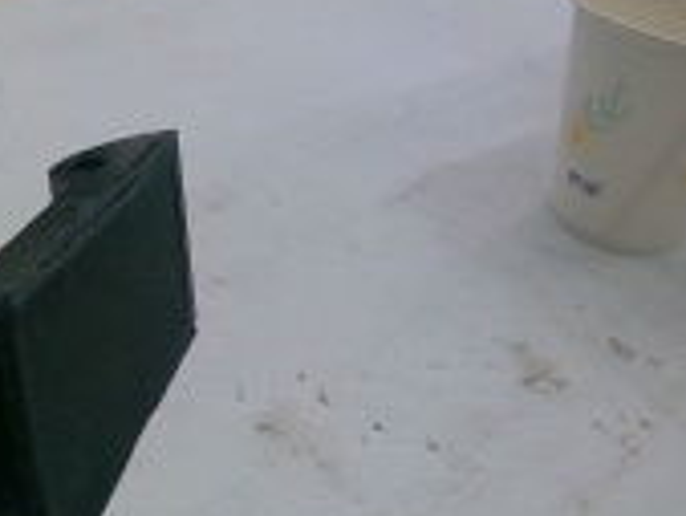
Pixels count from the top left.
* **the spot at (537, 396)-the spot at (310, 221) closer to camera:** The spot at (537, 396)
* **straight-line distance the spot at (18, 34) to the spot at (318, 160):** 161mm
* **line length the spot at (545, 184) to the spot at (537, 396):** 123mm
